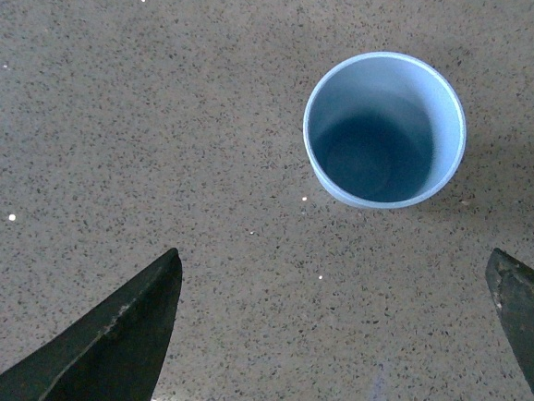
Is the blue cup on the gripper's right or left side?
right
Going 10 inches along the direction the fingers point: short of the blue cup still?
no
